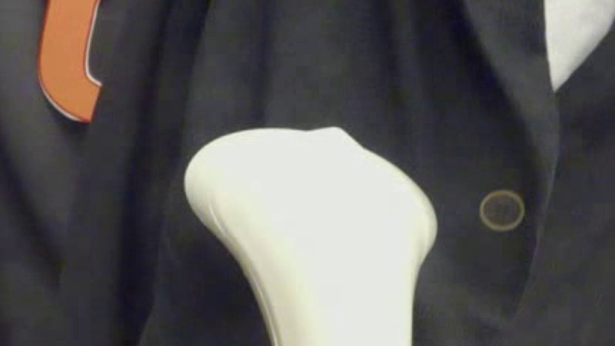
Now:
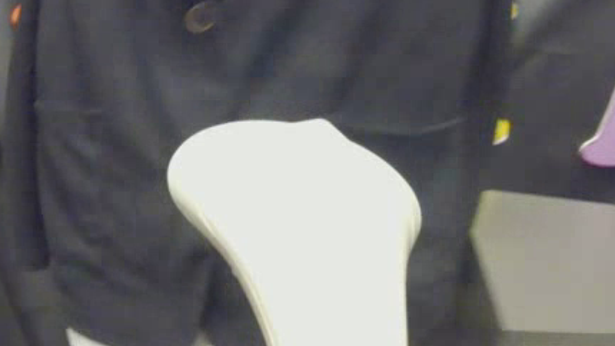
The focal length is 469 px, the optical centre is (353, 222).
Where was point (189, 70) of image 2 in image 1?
[467, 268]
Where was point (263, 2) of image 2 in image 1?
[592, 191]
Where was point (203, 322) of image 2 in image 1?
out of view
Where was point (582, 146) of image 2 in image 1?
out of view
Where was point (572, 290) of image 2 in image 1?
out of view
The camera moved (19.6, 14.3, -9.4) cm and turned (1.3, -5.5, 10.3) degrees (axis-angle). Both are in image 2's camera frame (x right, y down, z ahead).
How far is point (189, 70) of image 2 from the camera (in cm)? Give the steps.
In image 1: (467, 268)
Lens distortion: too large to triangulate
Estimated depth ≈ 30.5 cm
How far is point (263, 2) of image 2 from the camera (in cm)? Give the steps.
In image 1: (592, 191)
Lens distortion: too large to triangulate
Estimated depth ≈ 29.3 cm
